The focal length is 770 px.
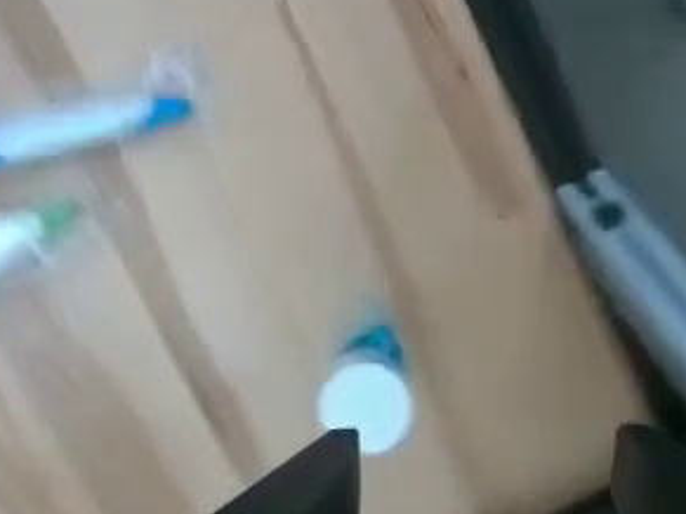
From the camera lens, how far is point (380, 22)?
0.27m

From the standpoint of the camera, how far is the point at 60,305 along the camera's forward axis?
266mm

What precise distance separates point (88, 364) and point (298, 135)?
10.5cm

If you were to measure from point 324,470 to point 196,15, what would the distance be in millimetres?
208

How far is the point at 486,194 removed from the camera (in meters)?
0.27

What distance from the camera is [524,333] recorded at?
0.886 ft

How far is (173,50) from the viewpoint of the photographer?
0.865ft

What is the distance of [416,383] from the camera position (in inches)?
10.63

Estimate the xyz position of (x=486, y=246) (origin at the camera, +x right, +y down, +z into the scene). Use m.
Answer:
(0.051, -0.004, 0.268)

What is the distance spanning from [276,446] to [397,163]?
0.11 m

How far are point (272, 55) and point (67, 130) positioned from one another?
7.0 cm

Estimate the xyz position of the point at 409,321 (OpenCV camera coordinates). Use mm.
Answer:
(24, 23, 269)

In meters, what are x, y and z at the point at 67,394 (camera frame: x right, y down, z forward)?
(-0.093, 0.047, 0.267)

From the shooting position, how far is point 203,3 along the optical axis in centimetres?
26.3

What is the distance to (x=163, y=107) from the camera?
25.9 cm

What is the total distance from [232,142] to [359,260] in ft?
0.19

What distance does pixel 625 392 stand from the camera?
272 mm

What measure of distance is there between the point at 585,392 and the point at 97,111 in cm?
19.3
